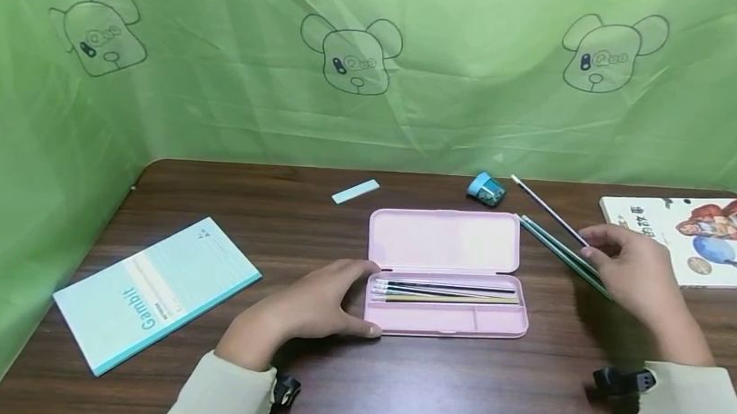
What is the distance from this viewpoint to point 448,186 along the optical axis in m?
0.686

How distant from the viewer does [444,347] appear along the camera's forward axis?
497 mm

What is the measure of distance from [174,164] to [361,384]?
508 millimetres

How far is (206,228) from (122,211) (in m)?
0.146

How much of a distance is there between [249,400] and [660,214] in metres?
0.628

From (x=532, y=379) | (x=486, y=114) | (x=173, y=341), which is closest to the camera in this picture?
(x=532, y=379)

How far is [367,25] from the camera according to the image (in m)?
0.496

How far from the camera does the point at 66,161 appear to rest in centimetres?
51.3

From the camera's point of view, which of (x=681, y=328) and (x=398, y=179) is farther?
(x=398, y=179)

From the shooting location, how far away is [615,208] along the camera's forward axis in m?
0.622

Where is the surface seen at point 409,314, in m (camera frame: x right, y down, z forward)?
(0.052, 0.148, 0.519)

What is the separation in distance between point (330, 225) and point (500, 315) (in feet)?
0.898

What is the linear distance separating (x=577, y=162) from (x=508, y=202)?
13.0cm

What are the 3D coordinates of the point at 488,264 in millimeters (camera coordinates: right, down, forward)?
(161, 85, 553)

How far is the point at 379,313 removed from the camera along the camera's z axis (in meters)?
0.522

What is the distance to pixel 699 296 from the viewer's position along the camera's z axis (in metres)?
0.530

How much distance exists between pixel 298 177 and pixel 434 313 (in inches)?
13.44

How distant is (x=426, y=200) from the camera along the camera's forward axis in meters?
0.657

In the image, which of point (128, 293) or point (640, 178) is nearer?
point (128, 293)

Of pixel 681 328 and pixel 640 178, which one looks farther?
pixel 640 178

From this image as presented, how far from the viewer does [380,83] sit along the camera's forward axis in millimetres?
555

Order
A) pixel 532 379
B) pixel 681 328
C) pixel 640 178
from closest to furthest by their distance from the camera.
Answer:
pixel 681 328 < pixel 532 379 < pixel 640 178

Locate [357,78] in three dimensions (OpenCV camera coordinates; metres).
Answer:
(-0.013, -0.186, 0.555)
